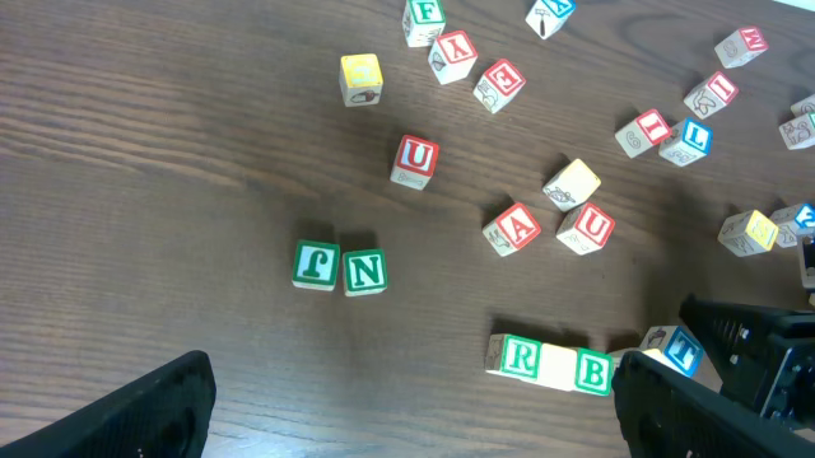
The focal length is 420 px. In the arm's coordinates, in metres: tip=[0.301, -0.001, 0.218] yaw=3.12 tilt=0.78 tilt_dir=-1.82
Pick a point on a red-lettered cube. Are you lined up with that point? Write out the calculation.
Red-lettered cube: at (417, 154)
Where the gripper would land, going straight down: (341, 361)
Error right in the picture ≈ 0.049 m
Error up in the picture ≈ 0.158 m
Picture right, in the arm's axes = (cos(yaw), sin(yaw)) = (cos(3.12), sin(3.12)) = (-1.000, 0.022)
Picture up, in the arm's axes = (-sin(yaw), cos(yaw)) = (-0.022, -1.000)
Move = error right × picture right + error up × picture up = 0.049 × (-1.000, 0.022) + 0.158 × (-0.022, -1.000) = (-0.052, -0.157) m
Goal = tip + move = (0.301, -0.001) + (-0.052, -0.157) = (0.249, -0.158) m
Distance to move = √((-0.052)² + (-0.157)²) = 0.165 m
Lined up (within 0.02 m)? 0.165 ≥ 0.02, so no
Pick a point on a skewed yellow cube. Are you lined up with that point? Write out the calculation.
Skewed yellow cube: at (361, 74)
Where the gripper would land, going straight down: (341, 361)
Error right in the picture ≈ 0.000 m
Error up in the picture ≈ 0.225 m
Picture right, in the arm's axes = (cos(yaw), sin(yaw)) = (cos(3.12), sin(3.12)) = (-1.000, 0.022)
Picture up, in the arm's axes = (-sin(yaw), cos(yaw)) = (-0.022, -1.000)
Move = error right × picture right + error up × picture up = 0.000 × (-1.000, 0.022) + 0.225 × (-0.022, -1.000) = (-0.005, -0.225) m
Goal = tip + move = (0.301, -0.001) + (-0.005, -0.225) = (0.296, -0.226) m
Distance to move = √((-0.005)² + (-0.225)²) = 0.225 m
Lined up (within 0.02 m)? 0.225 ≥ 0.02, so no
